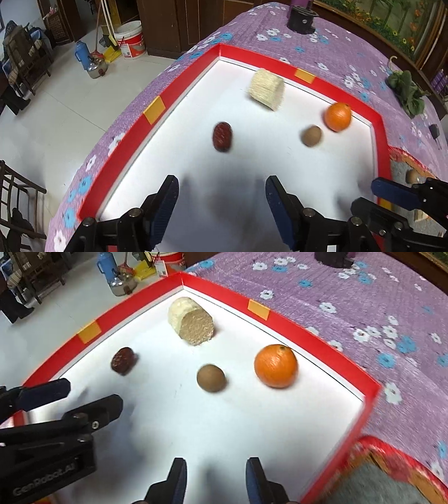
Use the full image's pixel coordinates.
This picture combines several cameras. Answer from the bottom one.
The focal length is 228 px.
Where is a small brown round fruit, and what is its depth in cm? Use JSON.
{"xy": [211, 378], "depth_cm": 17.1}
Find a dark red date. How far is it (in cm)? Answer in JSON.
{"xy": [122, 361], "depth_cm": 19.3}
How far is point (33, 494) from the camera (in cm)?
7.1
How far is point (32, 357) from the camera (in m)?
1.431
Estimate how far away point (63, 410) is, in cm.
19.2
